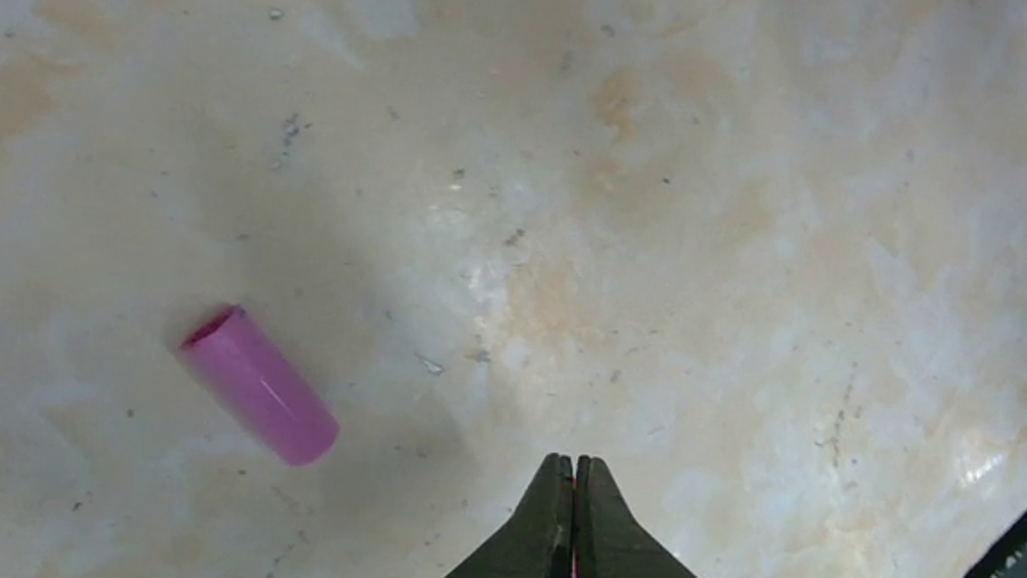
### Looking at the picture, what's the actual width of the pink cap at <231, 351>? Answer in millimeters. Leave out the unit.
13

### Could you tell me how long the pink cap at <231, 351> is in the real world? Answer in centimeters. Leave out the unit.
3.3

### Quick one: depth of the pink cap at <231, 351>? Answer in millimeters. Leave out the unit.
139

